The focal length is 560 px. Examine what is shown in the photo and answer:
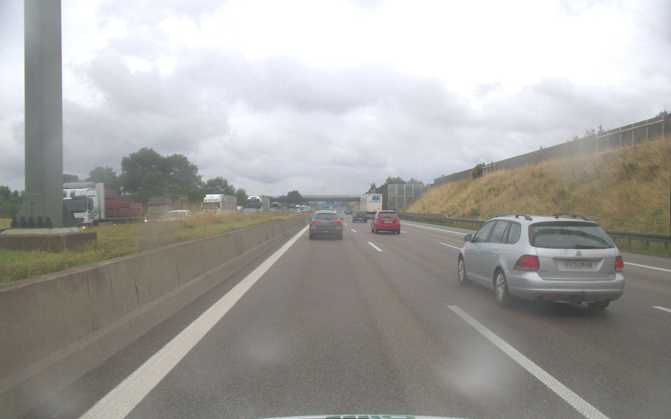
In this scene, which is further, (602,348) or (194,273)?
(194,273)

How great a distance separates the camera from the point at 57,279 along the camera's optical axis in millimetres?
4896

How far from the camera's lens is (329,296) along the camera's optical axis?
32.4ft

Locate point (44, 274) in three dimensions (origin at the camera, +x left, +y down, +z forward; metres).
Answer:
(2.78, 0.61, 5.30)

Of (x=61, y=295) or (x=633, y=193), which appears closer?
(x=61, y=295)

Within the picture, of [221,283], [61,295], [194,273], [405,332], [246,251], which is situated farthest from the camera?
[246,251]

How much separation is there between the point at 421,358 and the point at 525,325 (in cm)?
247

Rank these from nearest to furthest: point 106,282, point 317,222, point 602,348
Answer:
point 106,282 → point 602,348 → point 317,222

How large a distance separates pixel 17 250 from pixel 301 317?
4.21m

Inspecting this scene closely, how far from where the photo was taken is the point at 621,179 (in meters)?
39.7

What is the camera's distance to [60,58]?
9242 millimetres

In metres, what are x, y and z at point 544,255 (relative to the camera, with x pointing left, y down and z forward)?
(-2.78, 0.64, 7.71)

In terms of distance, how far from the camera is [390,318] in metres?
8.04

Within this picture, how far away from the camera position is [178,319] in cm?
766

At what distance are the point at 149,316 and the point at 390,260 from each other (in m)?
10.9

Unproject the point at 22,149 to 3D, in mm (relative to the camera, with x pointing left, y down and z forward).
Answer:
(4818, -815, 8536)

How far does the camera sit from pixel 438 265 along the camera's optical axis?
15.8 meters

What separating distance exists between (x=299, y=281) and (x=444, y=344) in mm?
5936

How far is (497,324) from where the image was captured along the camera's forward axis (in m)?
7.67

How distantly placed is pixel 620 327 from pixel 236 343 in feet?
16.5

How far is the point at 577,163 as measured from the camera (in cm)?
5293

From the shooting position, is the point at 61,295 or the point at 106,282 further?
the point at 106,282

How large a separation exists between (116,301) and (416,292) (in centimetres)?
600
